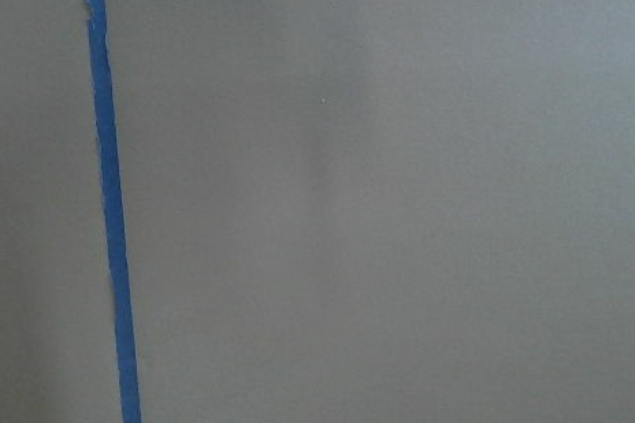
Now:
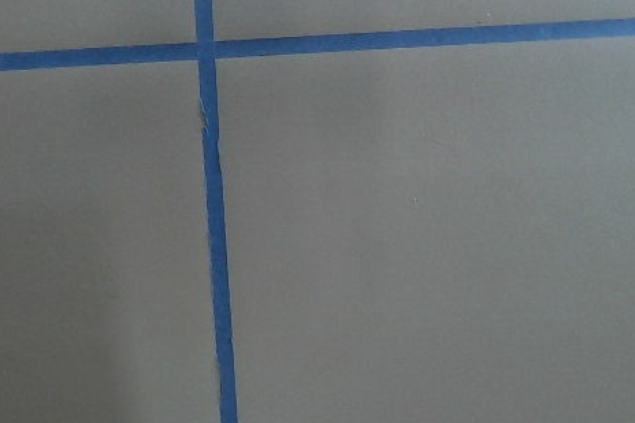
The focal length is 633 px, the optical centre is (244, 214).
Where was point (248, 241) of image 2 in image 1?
[142, 147]
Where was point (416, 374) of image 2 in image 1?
[325, 288]
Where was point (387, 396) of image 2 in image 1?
[295, 311]
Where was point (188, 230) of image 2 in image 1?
[74, 135]
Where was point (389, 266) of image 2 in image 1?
[295, 173]
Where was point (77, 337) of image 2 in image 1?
out of view
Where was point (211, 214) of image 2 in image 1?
[100, 116]
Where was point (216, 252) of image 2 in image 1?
[107, 159]
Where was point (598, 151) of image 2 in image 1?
[517, 49]
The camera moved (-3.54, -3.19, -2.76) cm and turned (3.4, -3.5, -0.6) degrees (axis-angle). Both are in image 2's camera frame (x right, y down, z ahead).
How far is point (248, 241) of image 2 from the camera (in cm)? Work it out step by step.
Match in image 1: (142, 147)
Lens distortion: small
With the camera's turn undone = (142, 147) rotated by (-3.4, 3.5, 0.6) degrees = (182, 184)
Parallax in x = 182 − 248 = -66 px
Pixels from centre = 182 − 244 = -62 px
Depth = (focal length × move right − pixels from centre × move ahead) ÷ parallax = (633 × (-3.54) − (-62) × (-2.76)) ÷ (-66) = (-2240.82 − 171.12) ÷ (-66) = -2411.94 ÷ (-66) = 36.5 cm
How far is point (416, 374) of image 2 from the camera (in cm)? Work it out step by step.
Match in image 1: (325, 288)
Lens distortion: small
With the camera's turn undone = (325, 288) rotated by (-3.4, 3.5, 0.6) degrees = (365, 328)
Parallax in x = 365 − 416 = -51 px
Pixels from centre = 365 − 244 = 121 px
Depth = (focal length × move right − pixels from centre × move ahead) ÷ parallax = (633 × (-3.54) − 121 × (-2.76)) ÷ (-51) = (-2240.82 − (-333.96)) ÷ (-51) = -1906.86 ÷ (-51) = 37.4 cm
